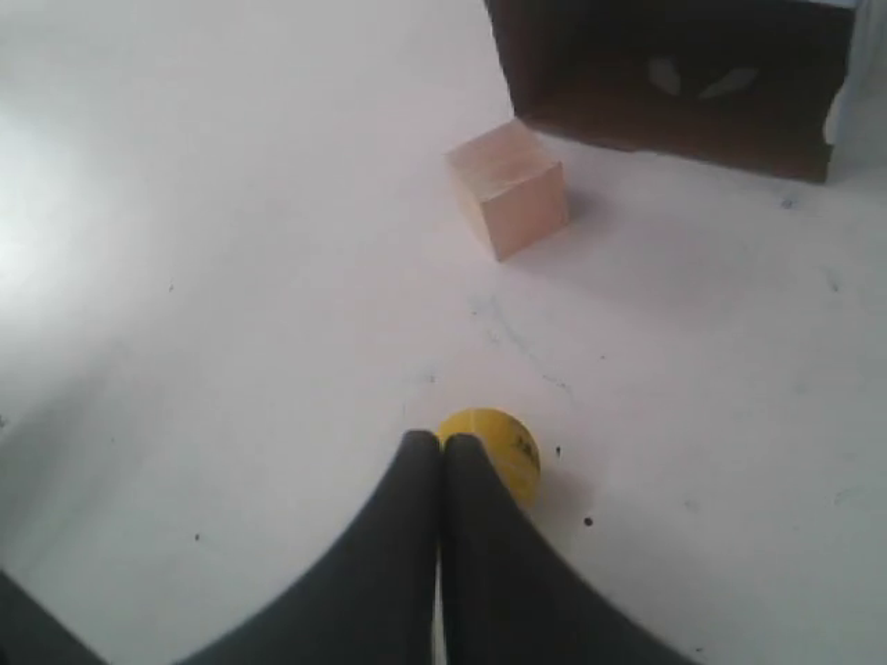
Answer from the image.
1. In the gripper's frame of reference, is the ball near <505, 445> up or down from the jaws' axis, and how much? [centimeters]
down 11.1 centimeters
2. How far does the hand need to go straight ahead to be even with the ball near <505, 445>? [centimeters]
18.9 centimeters
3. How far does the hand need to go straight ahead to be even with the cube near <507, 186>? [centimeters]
32.8 centimeters
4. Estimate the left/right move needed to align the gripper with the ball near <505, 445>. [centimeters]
right 3.4 centimeters
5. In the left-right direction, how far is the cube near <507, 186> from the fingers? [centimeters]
right 4.6 centimeters
